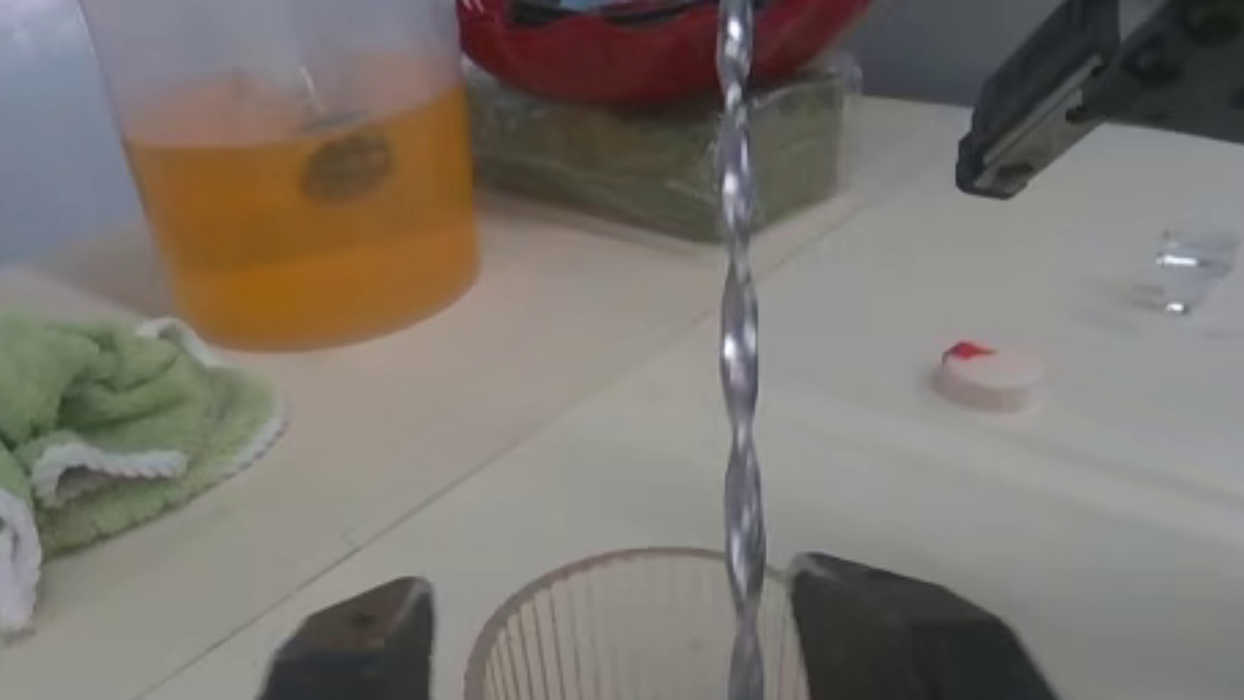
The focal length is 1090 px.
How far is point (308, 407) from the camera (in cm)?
47.2
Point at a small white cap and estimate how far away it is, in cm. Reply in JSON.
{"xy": [989, 380], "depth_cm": 41.3}
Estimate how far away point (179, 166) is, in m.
0.474
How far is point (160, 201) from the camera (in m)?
0.498
